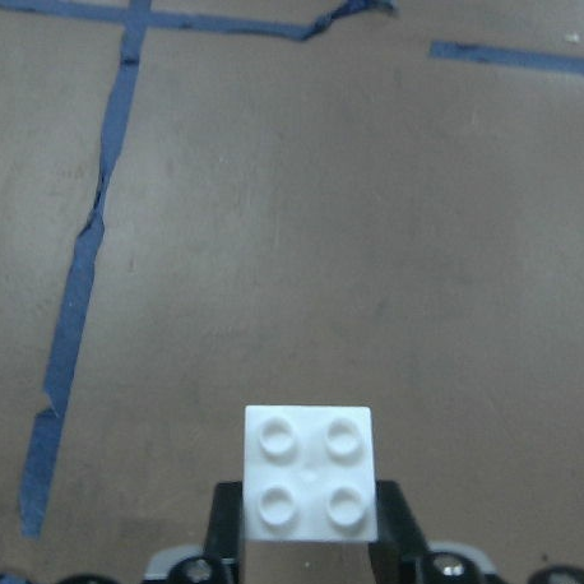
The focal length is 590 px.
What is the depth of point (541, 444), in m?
0.211
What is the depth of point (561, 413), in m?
0.215
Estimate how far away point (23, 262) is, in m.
0.227
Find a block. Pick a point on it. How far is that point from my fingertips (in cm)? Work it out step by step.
Where the fingertips would meet: at (307, 523), depth ≈ 16.0 cm
Block: at (309, 483), depth ≈ 14.4 cm
Forward = object depth − fingertip depth = 14.4 − 16.0 = -1.6 cm
Right of the fingertips ≈ -0.1 cm
Down from the fingertips ≈ -1.6 cm
Total distance = √(forward² + right² + down²) = √((-1.6)² + (-0.1)² + (-1.6)²) = 2.3 cm
